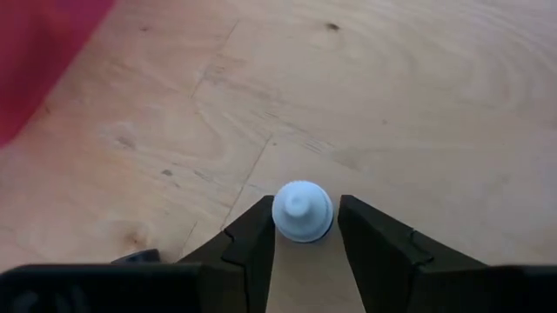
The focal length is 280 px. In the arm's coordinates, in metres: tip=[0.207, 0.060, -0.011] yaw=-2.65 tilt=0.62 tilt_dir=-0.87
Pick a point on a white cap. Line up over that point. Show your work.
White cap: at (303, 209)
Where the gripper would land: (306, 205)
Gap right in the picture ~ -0.001 m
Gap up in the picture ~ -0.003 m
Picture right, in the arm's axes = (cos(yaw), sin(yaw)) = (cos(-2.65), sin(-2.65)) = (-0.882, -0.472)
Picture up, in the arm's axes = (-sin(yaw), cos(yaw)) = (0.472, -0.882)
Move = gap right * picture right + gap up * picture up = -0.001 * (-0.882, -0.472) + (-0.003) * (0.472, -0.882) = (-0.001, 0.003) m
Goal = tip + move = (0.207, 0.060) + (-0.001, 0.003) = (0.206, 0.063) m
Length of the move = sqrt((-0.001)**2 + 0.003**2) = 0.003 m
Lined up to begin with (within 0.02 m)? 0.003 < 0.02, so yes
